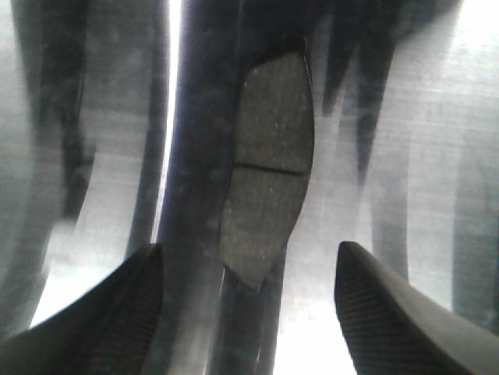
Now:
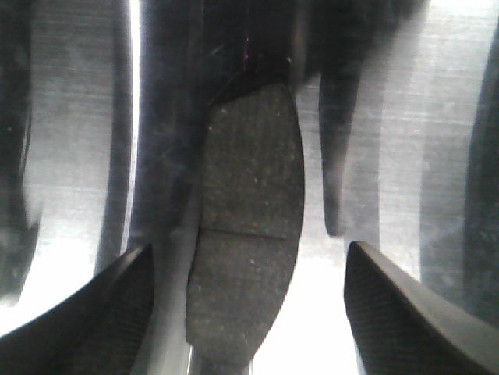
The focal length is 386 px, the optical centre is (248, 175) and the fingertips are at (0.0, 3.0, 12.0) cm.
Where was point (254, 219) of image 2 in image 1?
[274, 155]
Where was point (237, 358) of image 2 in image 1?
[256, 271]
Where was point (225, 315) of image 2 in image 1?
[249, 234]
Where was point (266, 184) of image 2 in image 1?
[284, 128]
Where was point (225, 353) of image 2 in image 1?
[247, 266]
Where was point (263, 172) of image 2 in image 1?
[282, 118]
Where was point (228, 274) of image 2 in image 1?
[252, 200]
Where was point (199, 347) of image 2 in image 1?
[227, 260]
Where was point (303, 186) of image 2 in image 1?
[313, 130]
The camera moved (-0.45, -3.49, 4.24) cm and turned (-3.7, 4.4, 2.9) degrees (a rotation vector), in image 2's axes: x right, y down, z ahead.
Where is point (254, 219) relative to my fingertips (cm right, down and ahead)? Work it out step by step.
Same point in image 1: (274, 155)
Lens distortion: small
Without the rotation = (274, 155) rotated by (3.7, -4.4, -2.9) degrees = (243, 129)
Parallax in y = 129 − 219 = -90 px
Pixels from centre = 129 − 175 = -46 px
Depth = (focal length × move down − pixels from centre × move ahead) ÷ parallax = (386 × (-3.49) − (-46) × 4.24) ÷ (-90) = (-1347.14 − (-195.04)) ÷ (-90) = -1152.1 ÷ (-90) = 12.8 cm
Right of the camera = (x − centre x) × depth ÷ focal length = (254 − 248) × 12.8 ÷ 386 = 0.2 cm
Down from the camera = (y − centre y) × depth ÷ focal length = (219 − 175) × 12.8 ÷ 386 = 1.5 cm
From the fingertips = (right, down, depth) − fingertips = (0.2, 1.5, 12.8) − (0.0, 3.0, 12.0) = (0.2, -1.5, 0.8) cm
Would closing now pinch that exact spot? maybe
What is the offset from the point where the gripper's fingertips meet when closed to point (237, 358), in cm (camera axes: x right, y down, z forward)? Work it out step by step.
Same point in image 1: (256, 271)
Lens distortion: small
Without the rotation = (256, 271) rotated by (3.7, -4.4, -2.9) degrees = (231, 245)
Parallax in y = 245 − 358 = -113 px
Pixels from centre = 245 − 175 = 70 px
Depth = (focal length × move down − pixels from centre × move ahead) ÷ parallax = (386 × (-3.49) − 70 × 4.24) ÷ (-113) = (-1347.14 − 296.8) ÷ (-113) = -1643.94 ÷ (-113) = 14.5 cm
Right of the camera = (x − centre x) × depth ÷ focal length = (237 − 248) × 14.5 ÷ 386 = -0.4 cm
Down from the camera = (y − centre y) × depth ÷ focal length = (358 − 175) × 14.5 ÷ 386 = 6.9 cm
From the fingertips = (right, down, depth) − fingertips = (-0.4, 6.9, 14.5) − (0.0, 3.0, 12.0) = (-0.4, 3.9, 2.5) cm
Would closing now pinch that exact spot? no
